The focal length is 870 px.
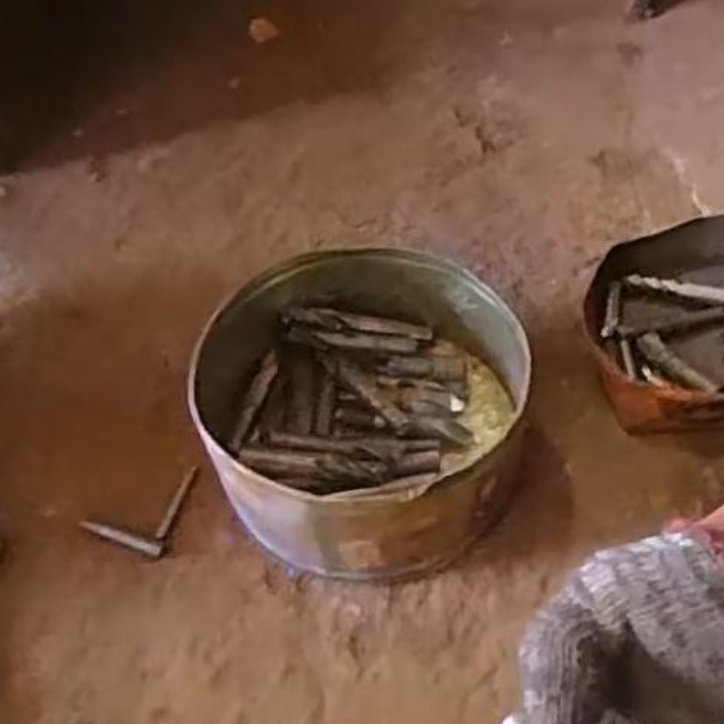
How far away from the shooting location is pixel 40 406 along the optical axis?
582 millimetres

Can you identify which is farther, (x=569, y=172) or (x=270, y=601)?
(x=569, y=172)

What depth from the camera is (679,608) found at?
299 millimetres

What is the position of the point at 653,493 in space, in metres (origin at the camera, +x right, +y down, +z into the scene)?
(0.175, 0.079, 0.513)

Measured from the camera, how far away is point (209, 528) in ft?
1.710

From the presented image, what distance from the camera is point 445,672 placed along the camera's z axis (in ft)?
1.513

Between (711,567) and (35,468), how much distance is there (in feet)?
1.357

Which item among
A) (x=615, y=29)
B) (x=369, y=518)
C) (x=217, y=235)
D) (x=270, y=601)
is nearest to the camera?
(x=369, y=518)

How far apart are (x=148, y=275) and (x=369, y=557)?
308 millimetres

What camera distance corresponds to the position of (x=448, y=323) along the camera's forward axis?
56.8 cm

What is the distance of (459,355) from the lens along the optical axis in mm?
576

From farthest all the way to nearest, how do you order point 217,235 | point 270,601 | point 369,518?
1. point 217,235
2. point 270,601
3. point 369,518

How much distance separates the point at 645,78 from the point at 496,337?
355 mm

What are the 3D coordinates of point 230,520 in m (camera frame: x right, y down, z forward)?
(-0.078, 0.095, 0.518)

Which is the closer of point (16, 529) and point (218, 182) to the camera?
point (16, 529)

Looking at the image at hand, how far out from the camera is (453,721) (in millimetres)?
445

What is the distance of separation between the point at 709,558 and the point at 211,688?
28.1 centimetres

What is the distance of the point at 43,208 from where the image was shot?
69.2 centimetres

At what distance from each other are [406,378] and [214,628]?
0.193m

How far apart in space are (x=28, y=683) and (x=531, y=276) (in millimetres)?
413

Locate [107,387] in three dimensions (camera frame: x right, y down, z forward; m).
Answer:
(-0.172, 0.018, 0.594)

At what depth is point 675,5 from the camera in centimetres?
79.8

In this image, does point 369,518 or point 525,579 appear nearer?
point 369,518
